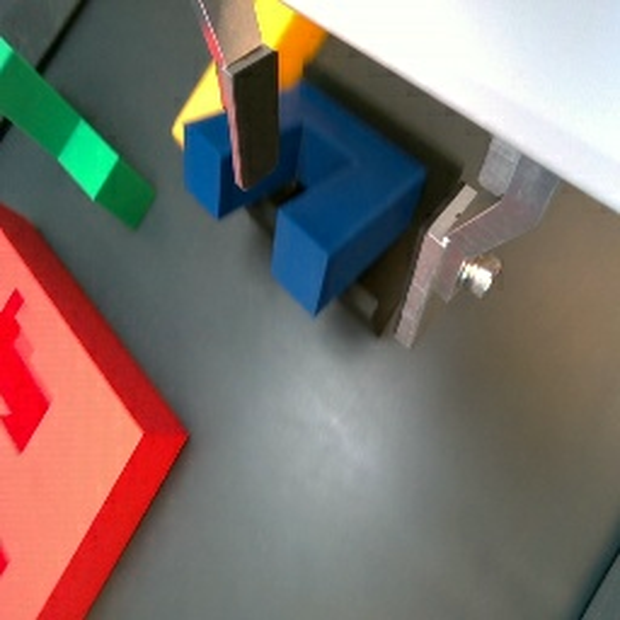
Q: Give an estimate of the distance between the surface at (291, 32) and the surface at (410, 163).
[A] 119 millimetres [B] 175 millimetres
A: [A] 119 millimetres
Q: How far away from the viewer does the surface at (56, 39) sit?
[A] 216 millimetres [B] 384 millimetres
A: [B] 384 millimetres
Q: between the surface at (262, 485) and the surface at (362, 194) which is further from camera
[A] the surface at (362, 194) [B] the surface at (262, 485)
A: [B] the surface at (262, 485)
Q: Which one is more distant from the lens: the surface at (291, 32) or the surface at (410, 163)?
[A] the surface at (291, 32) [B] the surface at (410, 163)
A: [A] the surface at (291, 32)
Q: What's the camera depth reading for the surface at (47, 90)?
[A] 370 millimetres [B] 518 millimetres [C] 726 millimetres [D] 264 millimetres
A: [D] 264 millimetres
